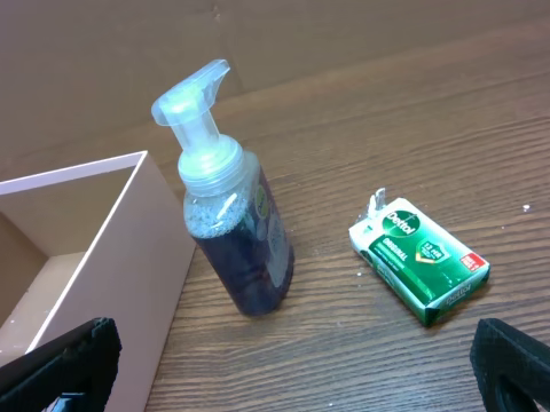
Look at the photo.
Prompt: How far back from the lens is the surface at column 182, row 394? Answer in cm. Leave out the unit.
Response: 25.4

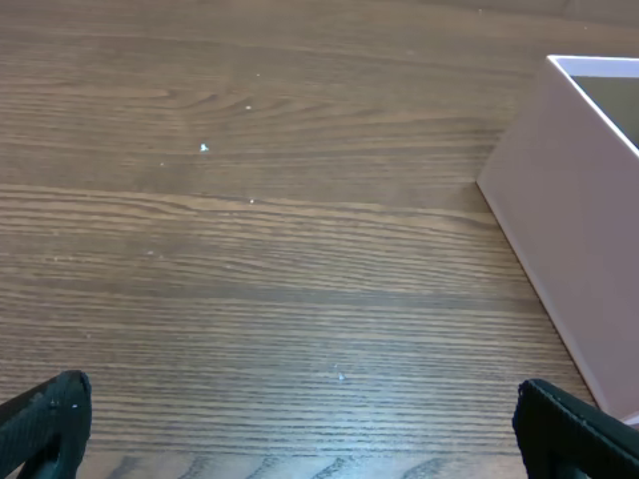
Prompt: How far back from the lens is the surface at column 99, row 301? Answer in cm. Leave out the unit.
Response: 22.9

